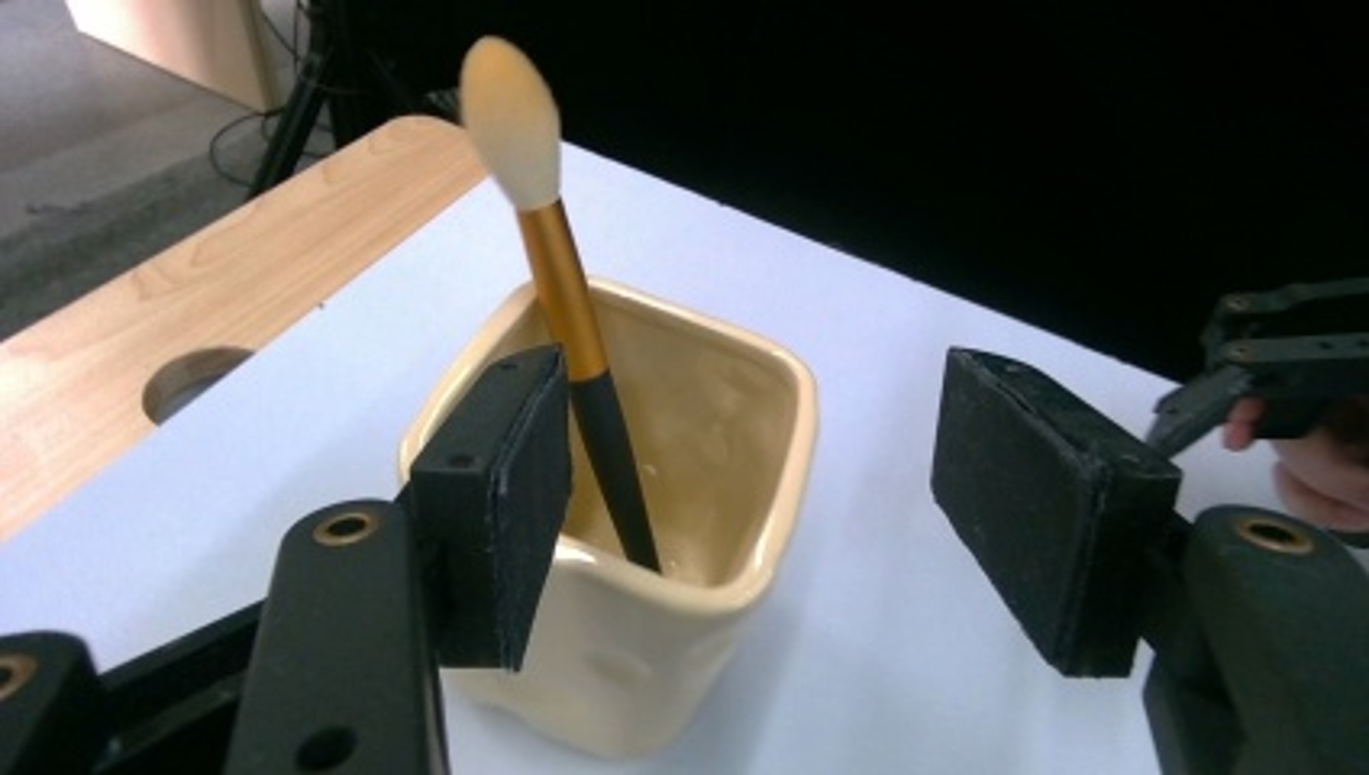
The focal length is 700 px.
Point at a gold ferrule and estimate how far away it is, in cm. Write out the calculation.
Position in the image: (553, 256)
Edge pixels: (541, 209), (585, 377)
Size in pixels = √((585 − 541)² + (377 − 209)²) = 174 px
True size ≈ 4.4 cm
Distance from the camera = focal length × true size ÷ size in pixels = 700 × 4.4 ÷ 174 = 17.7 cm
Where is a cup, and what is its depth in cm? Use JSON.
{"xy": [634, 628], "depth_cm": 14.2}
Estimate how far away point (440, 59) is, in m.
1.312
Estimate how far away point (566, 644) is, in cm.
15.9
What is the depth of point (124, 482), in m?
0.243
